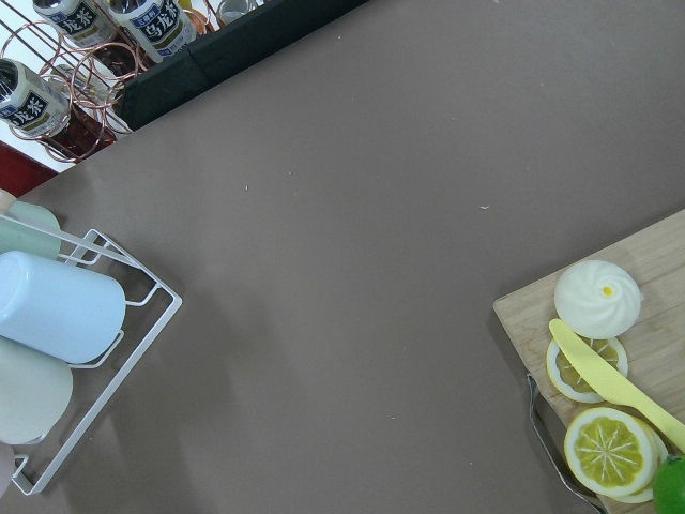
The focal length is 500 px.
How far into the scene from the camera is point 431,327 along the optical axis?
43.1 cm

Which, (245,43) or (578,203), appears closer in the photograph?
(578,203)

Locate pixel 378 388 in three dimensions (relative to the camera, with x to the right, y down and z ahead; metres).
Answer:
(0.030, 0.110, 0.427)

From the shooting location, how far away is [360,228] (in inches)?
18.45

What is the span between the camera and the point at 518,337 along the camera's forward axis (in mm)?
397

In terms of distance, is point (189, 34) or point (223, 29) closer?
point (223, 29)

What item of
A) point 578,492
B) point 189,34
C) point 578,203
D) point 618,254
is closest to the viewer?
point 578,492

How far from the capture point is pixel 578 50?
46.6cm

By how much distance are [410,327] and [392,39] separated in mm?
297

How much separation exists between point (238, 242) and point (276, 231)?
4.1 centimetres

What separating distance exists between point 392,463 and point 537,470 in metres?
0.113

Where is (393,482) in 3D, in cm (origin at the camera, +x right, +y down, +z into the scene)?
(4.1, 18.1, 40.5)

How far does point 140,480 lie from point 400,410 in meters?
0.246

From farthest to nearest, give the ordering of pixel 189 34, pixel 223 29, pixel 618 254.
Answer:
1. pixel 189 34
2. pixel 223 29
3. pixel 618 254

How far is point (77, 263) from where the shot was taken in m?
0.524

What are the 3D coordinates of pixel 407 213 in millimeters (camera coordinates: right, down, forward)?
(60, -43, 462)

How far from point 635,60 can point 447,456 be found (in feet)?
1.278

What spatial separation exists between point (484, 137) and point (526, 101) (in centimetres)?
5.2

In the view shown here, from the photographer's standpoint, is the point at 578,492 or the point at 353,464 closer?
the point at 578,492

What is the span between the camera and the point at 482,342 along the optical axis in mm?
418

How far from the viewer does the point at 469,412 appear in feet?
1.333

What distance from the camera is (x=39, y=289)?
35.3 centimetres

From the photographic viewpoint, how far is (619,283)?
358mm
